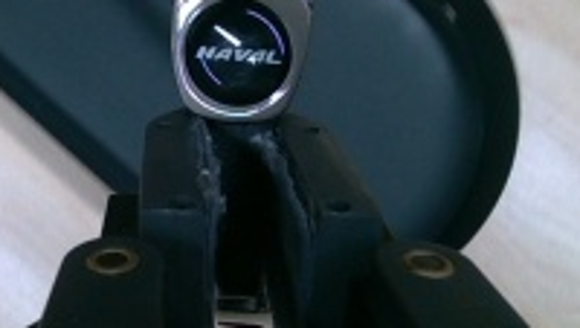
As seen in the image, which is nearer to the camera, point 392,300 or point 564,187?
point 392,300

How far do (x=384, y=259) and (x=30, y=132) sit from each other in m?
0.221

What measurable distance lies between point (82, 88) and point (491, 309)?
0.742ft

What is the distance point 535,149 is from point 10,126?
8.85 inches

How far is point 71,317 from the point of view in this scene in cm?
6.2

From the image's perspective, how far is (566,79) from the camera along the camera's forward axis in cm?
29.1

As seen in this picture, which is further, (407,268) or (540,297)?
(540,297)

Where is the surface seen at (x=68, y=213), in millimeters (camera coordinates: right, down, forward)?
(-95, 21, 260)

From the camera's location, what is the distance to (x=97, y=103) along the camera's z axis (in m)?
0.262

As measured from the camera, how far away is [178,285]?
7.7 centimetres

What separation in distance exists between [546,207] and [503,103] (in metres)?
0.054

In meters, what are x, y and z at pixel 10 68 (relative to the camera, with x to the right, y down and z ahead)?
(-0.121, -0.042, 0.257)

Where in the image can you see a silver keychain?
[242, 13]

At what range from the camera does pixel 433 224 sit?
279mm

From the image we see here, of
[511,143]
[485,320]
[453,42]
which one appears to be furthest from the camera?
[453,42]

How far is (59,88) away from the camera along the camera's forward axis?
26.0 cm

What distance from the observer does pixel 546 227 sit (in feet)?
0.940

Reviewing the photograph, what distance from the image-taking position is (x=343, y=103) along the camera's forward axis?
276mm
